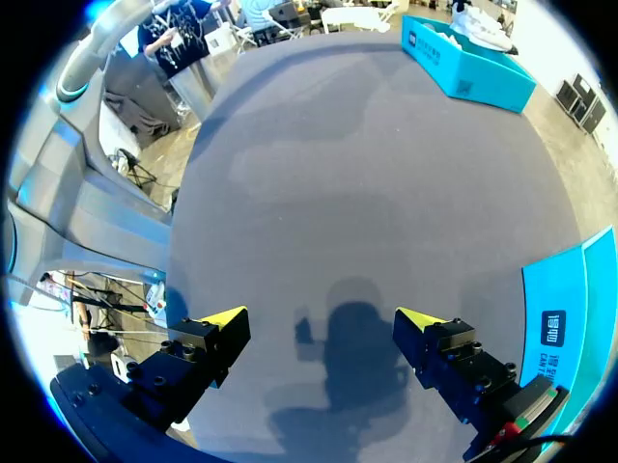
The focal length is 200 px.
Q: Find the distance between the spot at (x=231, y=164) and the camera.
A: 35.3 centimeters.
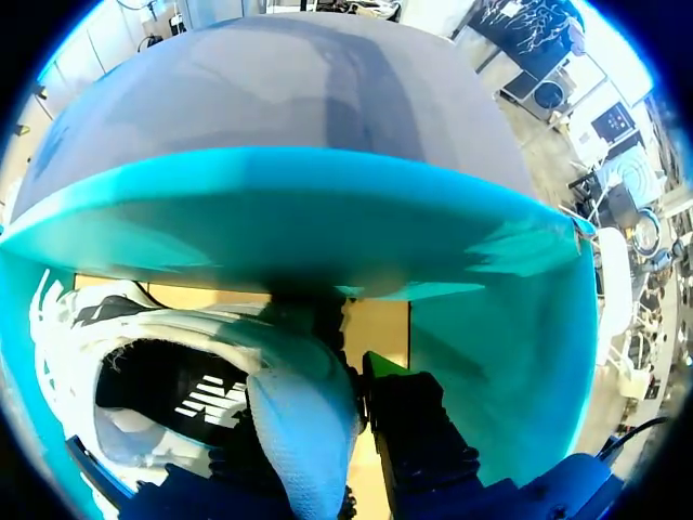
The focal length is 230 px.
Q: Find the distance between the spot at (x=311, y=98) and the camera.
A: 20.3 centimeters.
